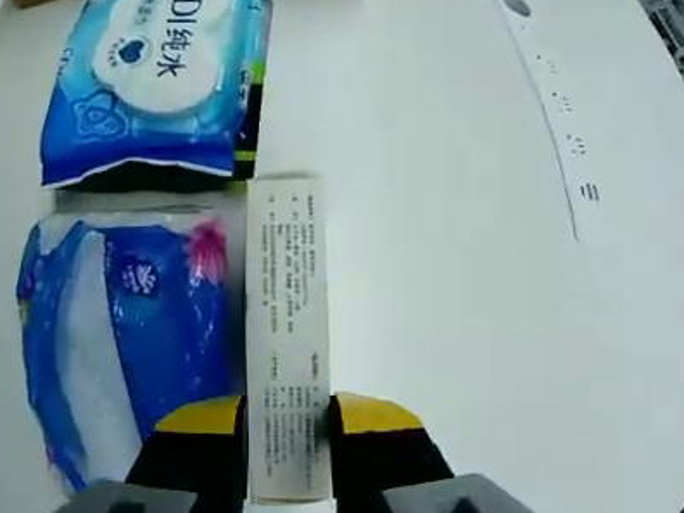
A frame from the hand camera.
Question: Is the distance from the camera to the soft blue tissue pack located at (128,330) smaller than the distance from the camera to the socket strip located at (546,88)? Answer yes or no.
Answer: yes

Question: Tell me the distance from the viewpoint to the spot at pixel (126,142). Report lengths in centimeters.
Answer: 13.8cm

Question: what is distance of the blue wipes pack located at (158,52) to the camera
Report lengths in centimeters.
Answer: 14.8cm

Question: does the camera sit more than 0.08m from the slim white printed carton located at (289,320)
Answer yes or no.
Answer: yes

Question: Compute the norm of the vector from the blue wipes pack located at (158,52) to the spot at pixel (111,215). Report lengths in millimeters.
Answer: 92mm

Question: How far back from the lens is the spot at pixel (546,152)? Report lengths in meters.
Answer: 0.247m

